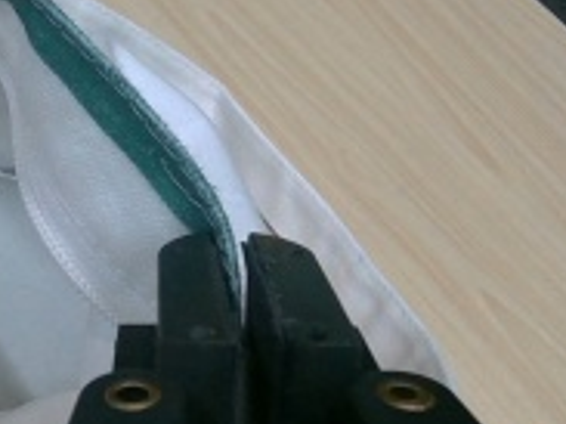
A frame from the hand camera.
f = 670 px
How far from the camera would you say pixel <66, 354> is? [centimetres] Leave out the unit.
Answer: 22.3
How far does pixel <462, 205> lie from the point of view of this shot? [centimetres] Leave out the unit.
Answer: 31.6
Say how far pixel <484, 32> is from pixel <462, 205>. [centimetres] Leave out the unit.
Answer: 11.4
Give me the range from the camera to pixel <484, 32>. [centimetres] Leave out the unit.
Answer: 38.0
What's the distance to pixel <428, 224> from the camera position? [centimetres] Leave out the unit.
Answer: 30.5
